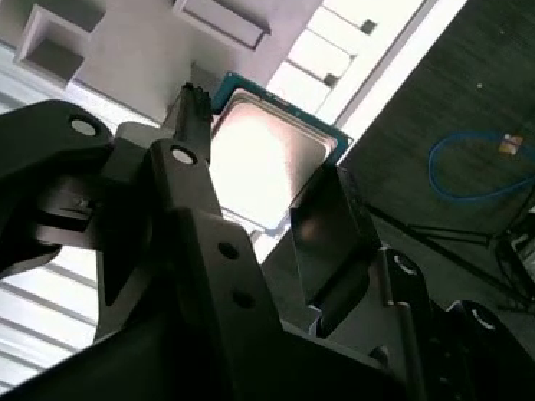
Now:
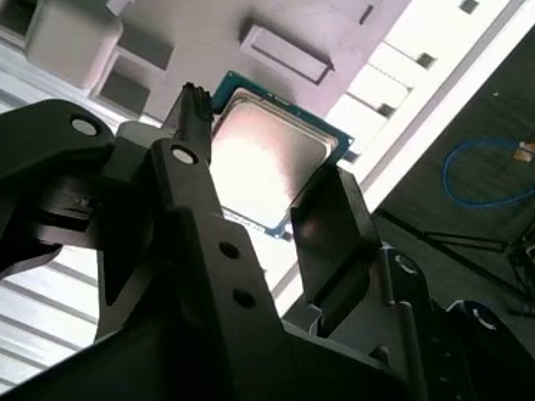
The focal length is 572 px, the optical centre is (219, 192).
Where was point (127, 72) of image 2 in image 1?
[60, 40]
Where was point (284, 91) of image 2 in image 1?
[224, 59]
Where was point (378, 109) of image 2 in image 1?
[323, 79]
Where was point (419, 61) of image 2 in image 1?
[362, 27]
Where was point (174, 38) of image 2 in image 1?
[105, 2]
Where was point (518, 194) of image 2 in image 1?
[504, 188]
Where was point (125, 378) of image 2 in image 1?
on the gripper
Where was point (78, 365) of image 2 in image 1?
on the gripper
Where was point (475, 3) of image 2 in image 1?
out of view
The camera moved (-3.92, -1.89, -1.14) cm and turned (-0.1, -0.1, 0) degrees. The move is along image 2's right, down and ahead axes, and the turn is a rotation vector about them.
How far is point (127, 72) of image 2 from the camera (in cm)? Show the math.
In image 1: (60, 40)
Lens distortion: small
Corrected for the turn = (60, 40) rotated by (0.1, 0.1, 0) degrees = (61, 39)
Parallax in x = 61 − 127 = -66 px
Pixels from centre = 61 − 219 = -158 px
Depth = (focal length × move right − pixels from centre × move ahead) / parallax = (572 × (-3.92) − (-158) × (-1.14)) / (-66) = (-2242.24 − 180.12) / (-66) = -2422.36 / (-66) = 36.7 cm
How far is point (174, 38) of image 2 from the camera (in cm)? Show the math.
In image 1: (105, 2)
Lens distortion: small
Corrected for the turn = (105, 2) rotated by (0.1, 0.1, 0) degrees = (106, 1)
Parallax in x = 106 − 174 = -68 px
Pixels from centre = 106 − 219 = -113 px
Depth = (focal length × move right − pixels from centre × move ahead) / parallax = (572 × (-3.92) − (-113) × (-1.14)) / (-68) = (-2242.24 − 128.82) / (-68) = -2371.06 / (-68) = 34.9 cm
